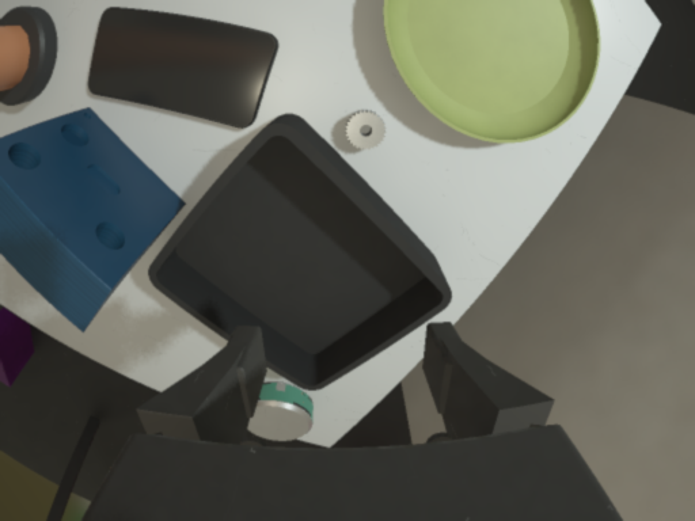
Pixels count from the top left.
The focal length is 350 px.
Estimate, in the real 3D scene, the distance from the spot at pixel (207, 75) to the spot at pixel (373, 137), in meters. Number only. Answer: 0.126
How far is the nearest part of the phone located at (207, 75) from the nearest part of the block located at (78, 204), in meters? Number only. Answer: 0.014
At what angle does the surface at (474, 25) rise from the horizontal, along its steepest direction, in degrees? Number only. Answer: 0
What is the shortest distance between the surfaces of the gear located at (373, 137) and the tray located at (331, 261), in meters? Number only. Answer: 0.013
